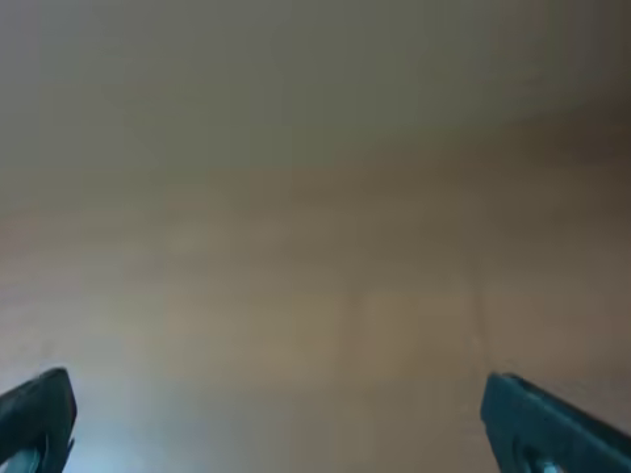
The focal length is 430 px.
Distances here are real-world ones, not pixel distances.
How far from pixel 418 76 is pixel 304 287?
0.332 meters

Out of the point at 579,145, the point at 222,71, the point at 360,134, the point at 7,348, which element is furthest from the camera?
the point at 360,134

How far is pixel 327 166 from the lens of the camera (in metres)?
0.610

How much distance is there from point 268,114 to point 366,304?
340 mm

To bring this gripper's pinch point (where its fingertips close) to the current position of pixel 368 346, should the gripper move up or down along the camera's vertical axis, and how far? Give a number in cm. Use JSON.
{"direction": "down", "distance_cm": 5.5}

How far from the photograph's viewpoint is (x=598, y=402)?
28.3cm

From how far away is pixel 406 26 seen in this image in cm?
52.9

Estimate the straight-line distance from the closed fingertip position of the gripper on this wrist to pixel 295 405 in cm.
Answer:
24.8

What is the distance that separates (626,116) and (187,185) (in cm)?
59.7

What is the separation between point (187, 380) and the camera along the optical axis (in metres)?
0.362

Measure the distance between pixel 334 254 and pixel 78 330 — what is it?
0.288m

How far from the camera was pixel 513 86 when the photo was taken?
575 millimetres

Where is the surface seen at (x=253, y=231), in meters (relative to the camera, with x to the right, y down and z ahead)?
(-0.077, -0.006, 0.520)

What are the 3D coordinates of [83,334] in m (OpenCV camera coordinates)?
(-0.247, 0.104, 0.436)

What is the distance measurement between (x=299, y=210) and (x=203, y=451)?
301 mm

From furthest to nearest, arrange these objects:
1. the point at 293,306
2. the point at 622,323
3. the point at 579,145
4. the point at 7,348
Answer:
the point at 579,145 > the point at 7,348 > the point at 293,306 > the point at 622,323

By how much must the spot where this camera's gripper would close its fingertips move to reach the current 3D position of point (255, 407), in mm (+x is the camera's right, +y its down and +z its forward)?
(-40, 99, 233)

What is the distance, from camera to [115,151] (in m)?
0.651

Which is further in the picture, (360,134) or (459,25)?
(360,134)

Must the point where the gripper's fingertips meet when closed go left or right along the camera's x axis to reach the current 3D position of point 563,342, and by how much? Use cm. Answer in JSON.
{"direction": "right", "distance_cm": 18.6}

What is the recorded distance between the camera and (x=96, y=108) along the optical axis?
1.982ft

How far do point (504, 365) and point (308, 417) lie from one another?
147 mm

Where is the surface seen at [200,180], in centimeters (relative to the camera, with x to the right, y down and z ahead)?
(-18.2, -8.8, 66.3)

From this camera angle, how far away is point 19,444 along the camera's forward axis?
71 mm

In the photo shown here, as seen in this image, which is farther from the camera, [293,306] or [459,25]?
[459,25]

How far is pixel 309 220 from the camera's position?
0.512 metres
